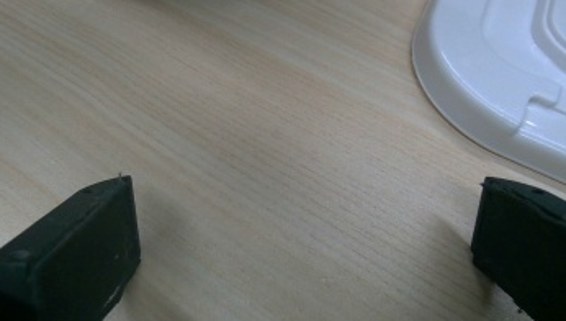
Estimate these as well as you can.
What's the camera's distance to the spot at 246,285 (millimeters)? Return JSON. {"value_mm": 93}
What's the distance from my viewpoint to the white lid seen at 534,67 (millimeters)? Return JSON. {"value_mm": 120}
I'd like the distance from the camera to the spot at 391,205. Report lengths in millimeters. Return JSON. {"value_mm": 105}
What's the distance from my viewpoint to the spot at 187,141 (millimeters)? Return JSON. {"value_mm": 113}
If you measured from the camera, how much farther would the spot at 85,2 be than the spot at 449,81 (millimeters)? Return JSON. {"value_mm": 29}
From the camera, how far is the spot at 519,23 (millimeters)? Return JSON. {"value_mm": 128}
